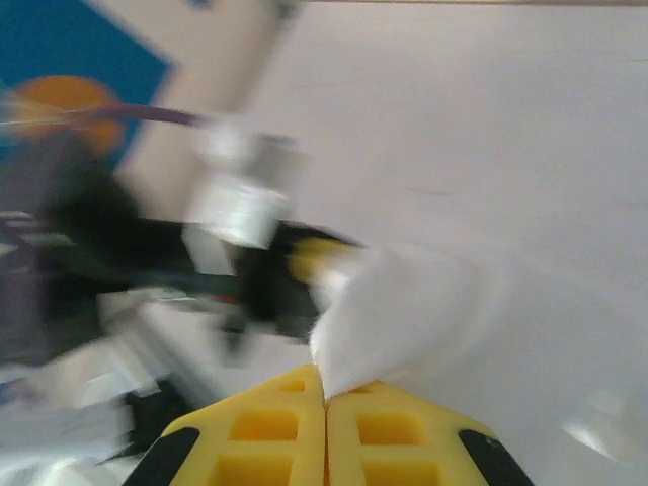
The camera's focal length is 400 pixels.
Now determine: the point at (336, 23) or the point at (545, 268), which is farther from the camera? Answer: The point at (336, 23).
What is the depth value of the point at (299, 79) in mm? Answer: ~738 mm.
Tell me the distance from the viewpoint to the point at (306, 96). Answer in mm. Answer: ~715 mm.
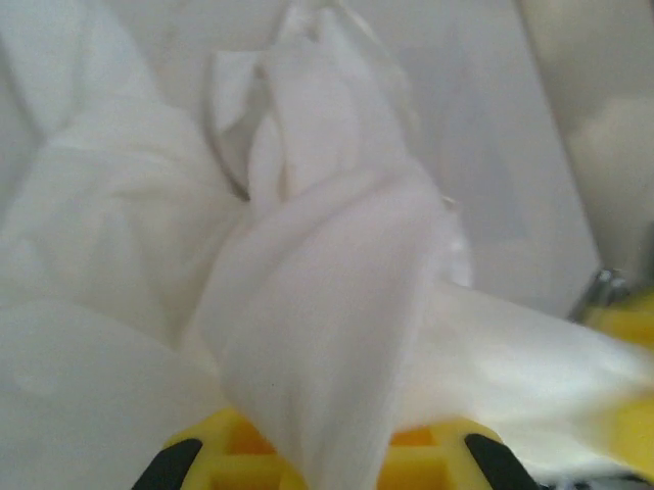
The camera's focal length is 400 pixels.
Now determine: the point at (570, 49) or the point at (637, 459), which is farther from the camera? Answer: The point at (570, 49).
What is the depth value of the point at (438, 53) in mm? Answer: ~412 mm.
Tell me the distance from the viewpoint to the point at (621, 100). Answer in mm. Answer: ~556 mm.
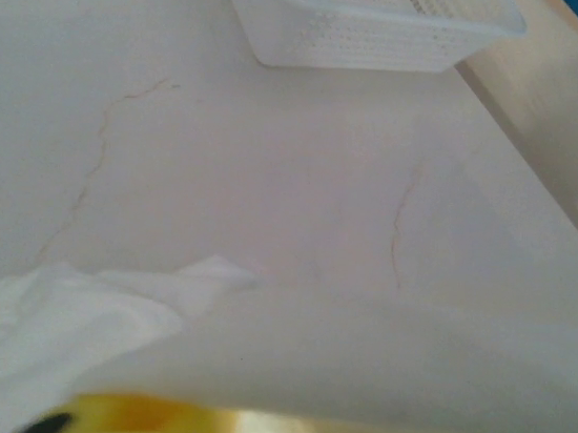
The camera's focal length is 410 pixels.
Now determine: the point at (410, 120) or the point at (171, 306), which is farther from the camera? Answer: The point at (410, 120).
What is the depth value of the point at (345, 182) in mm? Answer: ~385 mm.
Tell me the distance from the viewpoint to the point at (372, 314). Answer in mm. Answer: ~329 mm.
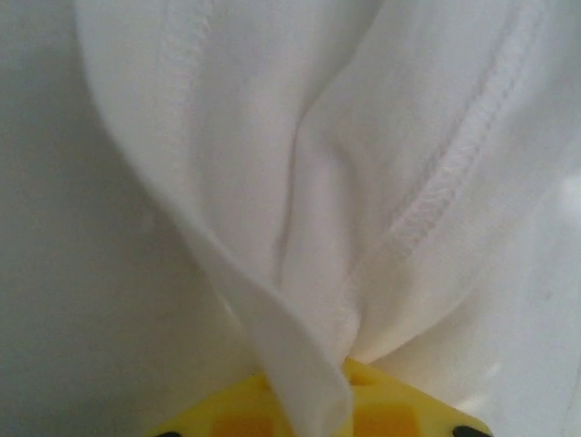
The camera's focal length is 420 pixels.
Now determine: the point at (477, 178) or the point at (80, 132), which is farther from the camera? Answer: The point at (477, 178).
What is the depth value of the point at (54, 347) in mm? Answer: ~69 mm.
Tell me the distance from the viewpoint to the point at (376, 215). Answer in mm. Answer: ~90 mm.
